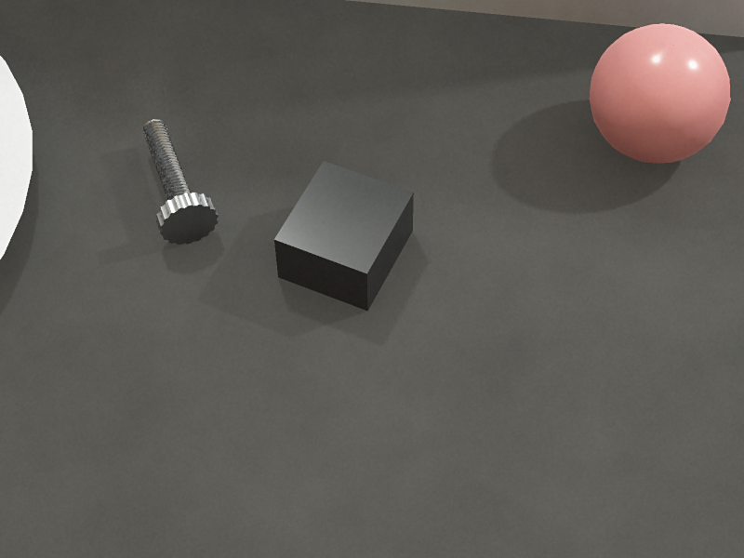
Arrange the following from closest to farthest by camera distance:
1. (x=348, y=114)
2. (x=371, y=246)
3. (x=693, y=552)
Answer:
(x=693, y=552)
(x=371, y=246)
(x=348, y=114)

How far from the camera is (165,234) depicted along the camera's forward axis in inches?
22.94

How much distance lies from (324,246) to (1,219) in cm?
13.1

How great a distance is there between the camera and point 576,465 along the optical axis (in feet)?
1.746

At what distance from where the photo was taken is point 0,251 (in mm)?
570

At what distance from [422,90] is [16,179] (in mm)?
178

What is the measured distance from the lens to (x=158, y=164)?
1.966 feet

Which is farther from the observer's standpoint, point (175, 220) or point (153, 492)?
point (175, 220)

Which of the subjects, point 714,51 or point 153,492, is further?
point 714,51

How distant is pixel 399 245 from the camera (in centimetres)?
58.3

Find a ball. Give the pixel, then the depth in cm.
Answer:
(659, 93), 57.2 cm

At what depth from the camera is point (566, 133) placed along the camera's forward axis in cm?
62.5

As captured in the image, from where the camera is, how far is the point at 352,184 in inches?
22.74

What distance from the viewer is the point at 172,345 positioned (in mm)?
564

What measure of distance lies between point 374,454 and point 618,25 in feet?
0.808

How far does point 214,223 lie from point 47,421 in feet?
0.342

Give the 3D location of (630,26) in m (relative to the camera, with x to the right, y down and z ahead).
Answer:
(0.117, -0.114, 0.662)

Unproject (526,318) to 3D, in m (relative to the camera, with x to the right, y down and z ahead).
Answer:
(0.060, 0.015, 0.570)
